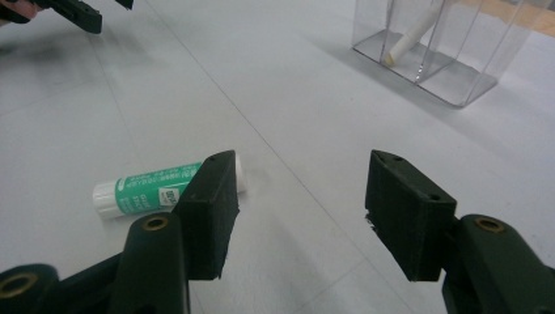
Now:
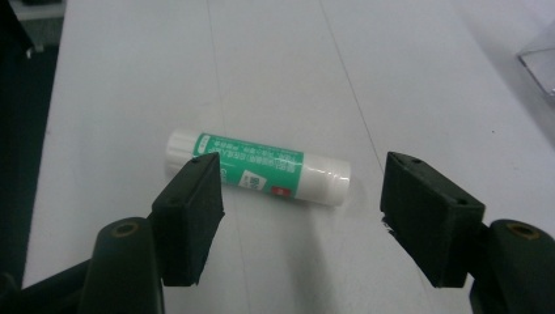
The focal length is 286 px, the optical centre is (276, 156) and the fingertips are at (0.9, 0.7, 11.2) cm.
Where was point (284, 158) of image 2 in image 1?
[187, 169]
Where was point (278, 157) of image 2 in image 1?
[182, 170]
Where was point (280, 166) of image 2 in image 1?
[185, 174]
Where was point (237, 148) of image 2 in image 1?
[149, 176]
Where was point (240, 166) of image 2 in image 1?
[154, 187]
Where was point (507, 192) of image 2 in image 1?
[375, 133]
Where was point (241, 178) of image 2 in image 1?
[159, 196]
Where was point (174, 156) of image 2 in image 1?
[102, 200]
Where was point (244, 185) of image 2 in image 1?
[164, 201]
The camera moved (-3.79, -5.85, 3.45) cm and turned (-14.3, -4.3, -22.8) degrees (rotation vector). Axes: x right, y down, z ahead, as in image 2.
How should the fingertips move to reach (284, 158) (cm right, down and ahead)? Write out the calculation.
Same point in image 1: (187, 169)
Lens distortion: small
With the camera's turn undone = (187, 169) rotated by (14.3, 4.3, 22.8) degrees = (223, 67)
Shift in y = 67 - 158 = -91 px
Pixels from centre = 67 - 156 = -89 px
Depth = (focal length * move down - pixels from centre * move ahead) / shift = (286 * (-5.85) - (-89) * 3.45) / (-91) = (-1673.1 - (-307.05)) / (-91) = -1366.05 / (-91) = 15.0 cm
Right of the camera = (x - centre x) * depth / focal length = (284 - 276) * 15.0 / 286 = 0.4 cm
Down from the camera = (y - centre y) * depth / focal length = (158 - 156) * 15.0 / 286 = 0.1 cm
From the fingertips = (right, down, depth) - fingertips = (0.4, 0.1, 15.0) - (0.9, 0.7, 11.2) = (-0.5, -0.6, 3.8) cm
If I closed now, would that point be between the fingertips? no
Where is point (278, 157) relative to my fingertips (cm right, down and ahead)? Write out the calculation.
Same point in image 1: (182, 170)
Lens distortion: small
With the camera's turn undone = (182, 170) rotated by (14.3, 4.3, 22.8) degrees = (218, 66)
Shift in y = 66 - 157 = -91 px
Pixels from centre = 66 - 156 = -90 px
Depth = (focal length * move down - pixels from centre * move ahead) / shift = (286 * (-5.85) - (-90) * 3.45) / (-91) = (-1673.1 - (-310.5)) / (-91) = -1362.6 / (-91) = 15.0 cm
Right of the camera = (x - centre x) * depth / focal length = (278 - 276) * 15.0 / 286 = 0.1 cm
Down from the camera = (y - centre y) * depth / focal length = (157 - 156) * 15.0 / 286 = 0.1 cm
From the fingertips = (right, down, depth) - fingertips = (0.1, 0.1, 15.0) - (0.9, 0.7, 11.2) = (-0.8, -0.6, 3.8) cm
If I closed now, would that point be between the fingertips? no
